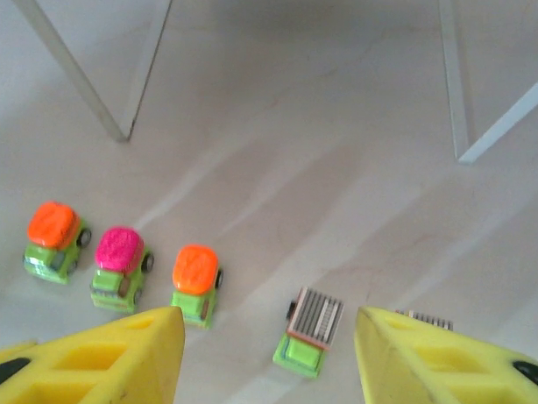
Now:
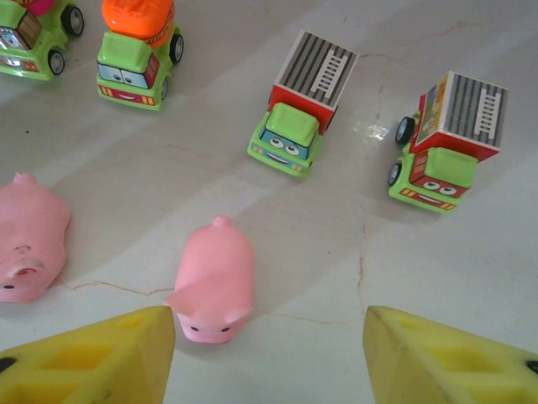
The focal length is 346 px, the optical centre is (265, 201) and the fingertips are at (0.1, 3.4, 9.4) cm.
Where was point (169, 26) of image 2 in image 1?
[215, 275]
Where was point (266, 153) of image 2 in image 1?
[287, 363]
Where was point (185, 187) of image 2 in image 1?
[229, 388]
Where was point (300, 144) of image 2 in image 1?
[309, 365]
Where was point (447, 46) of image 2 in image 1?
[415, 256]
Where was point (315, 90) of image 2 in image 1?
[317, 333]
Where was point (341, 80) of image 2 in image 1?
[334, 324]
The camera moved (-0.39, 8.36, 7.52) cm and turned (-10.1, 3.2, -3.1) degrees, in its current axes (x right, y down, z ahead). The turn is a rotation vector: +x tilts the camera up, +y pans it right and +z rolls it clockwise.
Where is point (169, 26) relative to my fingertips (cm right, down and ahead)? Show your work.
Same point in image 1: (215, 275)
Lens distortion: small
With the camera's turn undone = (215, 275) rotated by (10.1, -3.2, 3.1) degrees = (194, 210)
Shift in y = 210 − 26 = 184 px
Pixels from centre = 210 − 201 = 9 px
Depth = (focal length × move down − pixels from centre × move ahead) ÷ shift = (346 × 8.36 − 9 × 7.52) ÷ 184 = (2892.56 − 67.68) ÷ 184 = 2824.88 ÷ 184 = 15.4 cm
Right of the camera = (x − centre x) × depth ÷ focal length = (169 − 265) × 15.4 ÷ 346 = -4.3 cm
Down from the camera = (y − centre y) × depth ÷ focal length = (26 − 201) × 15.4 ÷ 346 = -7.8 cm
From the fingertips = (right, down, depth) − fingertips = (-4.3, -7.8, 15.4) − (0.1, 3.4, 9.4) = (-4.4, -11.2, 6.0) cm
If I closed now, would that point be between the fingertips? no
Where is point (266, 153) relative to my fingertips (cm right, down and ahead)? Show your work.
Same point in image 1: (287, 363)
Lens distortion: small
With the camera's turn undone = (287, 363) rotated by (10.1, -3.2, 3.1) degrees = (260, 294)
Shift in y = 294 − 153 = 141 px
Pixels from centre = 294 − 201 = 93 px
Depth = (focal length × move down − pixels from centre × move ahead) ÷ shift = (346 × 8.36 − 93 × 7.52) ÷ 141 = (2892.56 − 699.36) ÷ 141 = 2193.2 ÷ 141 = 15.6 cm
Right of the camera = (x − centre x) × depth ÷ focal length = (266 − 265) × 15.6 ÷ 346 = 0.0 cm
Down from the camera = (y − centre y) × depth ÷ focal length = (153 − 201) × 15.6 ÷ 346 = -2.2 cm
From the fingertips = (right, down, depth) − fingertips = (0.0, -2.2, 15.6) − (0.1, 3.4, 9.4) = (-0.1, -5.6, 6.2) cm
If I closed now, would that point be between the fingertips? no
